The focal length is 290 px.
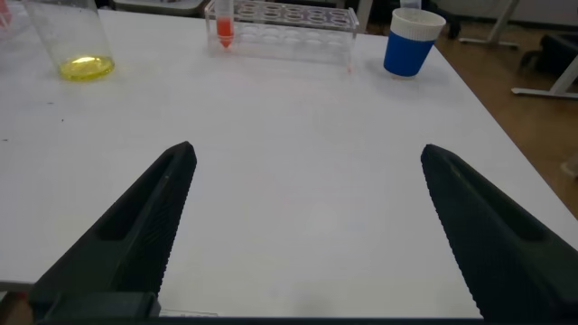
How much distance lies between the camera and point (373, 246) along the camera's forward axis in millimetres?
255

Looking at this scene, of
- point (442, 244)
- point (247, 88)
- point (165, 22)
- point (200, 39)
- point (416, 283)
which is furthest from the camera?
point (165, 22)

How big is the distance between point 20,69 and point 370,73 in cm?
52.9

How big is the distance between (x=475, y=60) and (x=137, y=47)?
2731 millimetres

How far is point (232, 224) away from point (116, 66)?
1.141 ft

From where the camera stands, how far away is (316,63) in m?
0.501

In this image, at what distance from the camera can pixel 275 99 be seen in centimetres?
41.0

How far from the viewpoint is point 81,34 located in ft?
1.217

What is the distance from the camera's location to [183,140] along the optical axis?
0.334 meters

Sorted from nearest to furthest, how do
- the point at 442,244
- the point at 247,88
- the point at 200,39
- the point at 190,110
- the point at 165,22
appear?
1. the point at 442,244
2. the point at 190,110
3. the point at 247,88
4. the point at 200,39
5. the point at 165,22

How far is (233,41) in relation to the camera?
47.9 centimetres

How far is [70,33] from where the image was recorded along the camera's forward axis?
0.364 metres

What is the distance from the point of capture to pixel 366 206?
0.941ft

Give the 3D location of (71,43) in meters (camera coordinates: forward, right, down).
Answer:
(0.371, -0.275, -0.156)

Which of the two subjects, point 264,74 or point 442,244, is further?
point 264,74

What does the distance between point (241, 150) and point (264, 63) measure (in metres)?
0.220

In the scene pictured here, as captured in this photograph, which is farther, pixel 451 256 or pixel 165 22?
pixel 165 22

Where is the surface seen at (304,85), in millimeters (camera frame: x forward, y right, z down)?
(446, 28, -122)

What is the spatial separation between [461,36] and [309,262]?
3351 mm

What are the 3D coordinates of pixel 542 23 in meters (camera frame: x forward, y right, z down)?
(3.240, 2.853, -1.584)

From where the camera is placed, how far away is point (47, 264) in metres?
0.220

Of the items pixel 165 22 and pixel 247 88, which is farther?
pixel 165 22

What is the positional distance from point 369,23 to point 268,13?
2.860 meters
